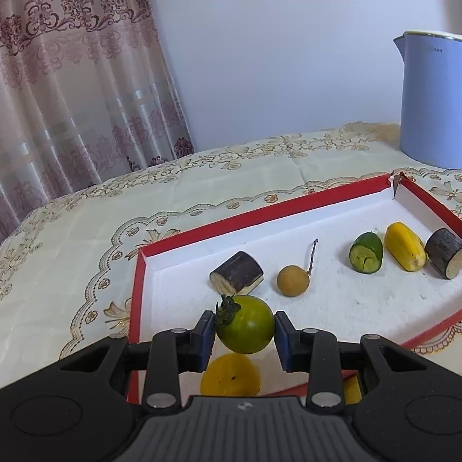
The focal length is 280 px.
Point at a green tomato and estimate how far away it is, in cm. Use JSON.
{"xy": [245, 329], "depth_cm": 13.4}
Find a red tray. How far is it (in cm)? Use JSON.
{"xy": [137, 294], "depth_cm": 24.6}
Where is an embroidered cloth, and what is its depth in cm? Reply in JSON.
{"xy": [59, 241], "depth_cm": 43.0}
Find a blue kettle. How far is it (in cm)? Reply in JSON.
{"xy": [442, 102], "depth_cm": 31.4}
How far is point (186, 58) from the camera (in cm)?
101.8
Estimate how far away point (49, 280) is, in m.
0.34
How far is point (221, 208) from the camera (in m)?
0.39
